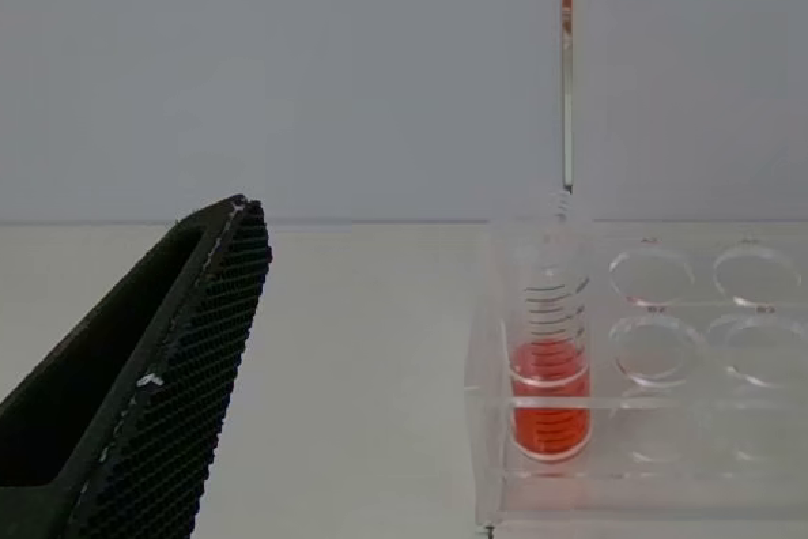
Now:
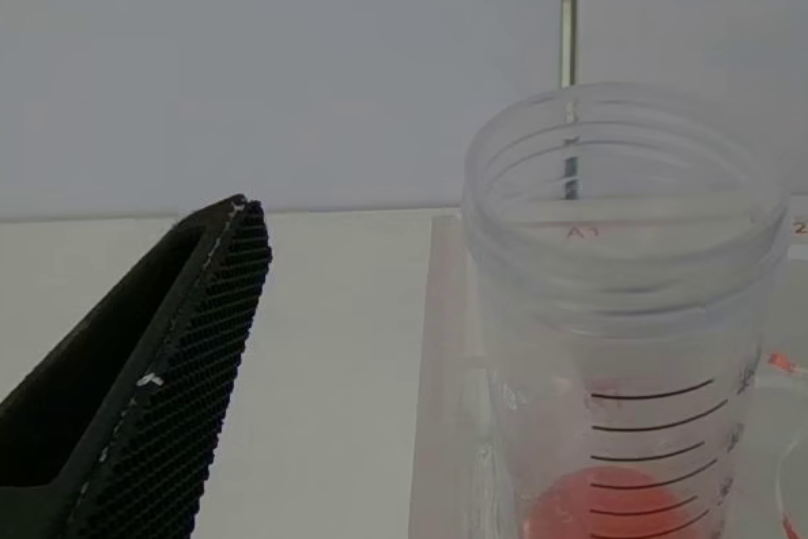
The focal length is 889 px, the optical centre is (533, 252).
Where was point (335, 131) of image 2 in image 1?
[430, 175]
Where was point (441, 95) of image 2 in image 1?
[493, 157]
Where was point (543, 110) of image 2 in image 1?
[553, 166]
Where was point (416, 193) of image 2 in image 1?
[477, 212]
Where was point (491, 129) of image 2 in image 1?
[522, 177]
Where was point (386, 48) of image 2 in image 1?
[462, 130]
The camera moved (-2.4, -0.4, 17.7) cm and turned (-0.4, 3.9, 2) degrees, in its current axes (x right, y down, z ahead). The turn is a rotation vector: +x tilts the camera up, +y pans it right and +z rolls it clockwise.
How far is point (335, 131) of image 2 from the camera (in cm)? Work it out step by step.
In image 1: (430, 175)
Lens distortion: small
With the camera's turn undone = (430, 175) rotated by (0.4, -3.9, -2) degrees = (365, 173)
Disparity in y = 173 - 131 = 42 px
Pixels from centre = 173 - 252 = -79 px
Depth = (focal length · move down - pixels from centre · move ahead) / disparity = (889 · (-0.4) - (-79) · 17.7) / 42 = (-355.6 - (-1398.3)) / 42 = 1042.7 / 42 = 24.8 cm
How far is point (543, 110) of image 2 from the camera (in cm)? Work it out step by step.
In image 1: (553, 166)
Lens distortion: small
With the camera's turn undone = (553, 166) rotated by (0.4, -3.9, -2) degrees = (489, 160)
Disparity in x = 489 - 543 = -54 px
Pixels from centre = 489 - 533 = -44 px
Depth = (focal length · move right - pixels from centre · move ahead) / disparity = (889 · (-2.4) - (-44) · 17.7) / (-54) = (-2133.6 - (-778.8)) / (-54) = -1354.8 / (-54) = 25.1 cm
